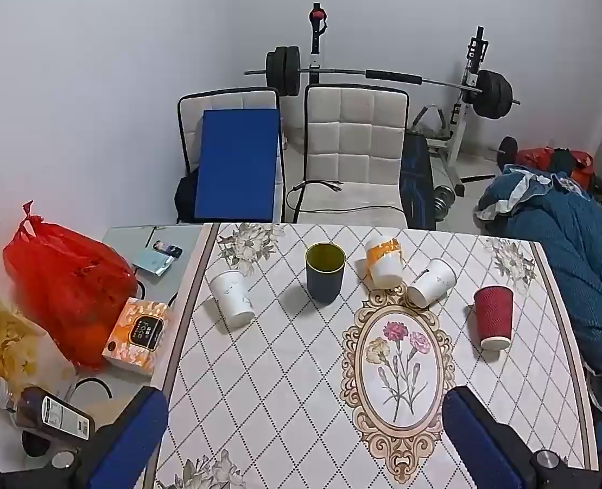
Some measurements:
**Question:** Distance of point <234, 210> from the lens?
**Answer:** 118.3 cm.

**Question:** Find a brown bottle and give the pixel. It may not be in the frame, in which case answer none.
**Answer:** <47, 411>

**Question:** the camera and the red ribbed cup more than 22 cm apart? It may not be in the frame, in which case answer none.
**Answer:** Yes.

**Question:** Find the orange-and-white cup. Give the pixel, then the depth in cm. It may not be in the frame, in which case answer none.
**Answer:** <384, 261>, 63.0 cm

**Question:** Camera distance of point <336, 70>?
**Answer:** 183.3 cm.

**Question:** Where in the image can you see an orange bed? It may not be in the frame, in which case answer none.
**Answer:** none

